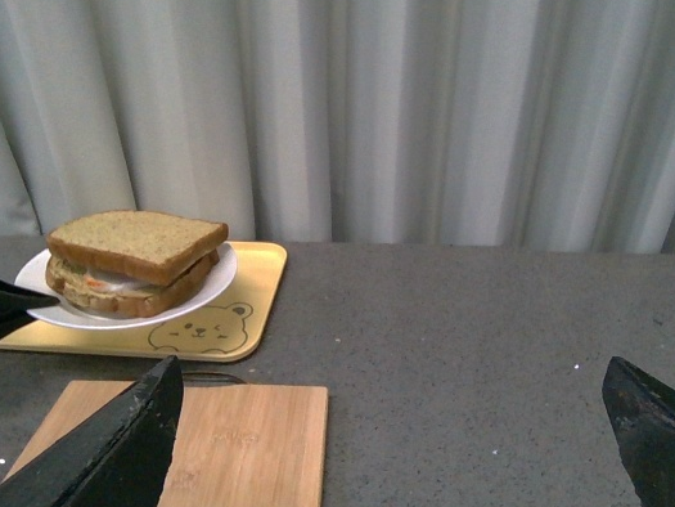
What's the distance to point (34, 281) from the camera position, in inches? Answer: 19.7 inches
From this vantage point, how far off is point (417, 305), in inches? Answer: 23.6 inches
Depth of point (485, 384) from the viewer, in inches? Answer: 19.1 inches
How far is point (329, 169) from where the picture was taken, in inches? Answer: 27.7 inches
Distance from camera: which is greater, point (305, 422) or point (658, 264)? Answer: point (658, 264)
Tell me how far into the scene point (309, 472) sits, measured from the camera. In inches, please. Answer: 15.2 inches
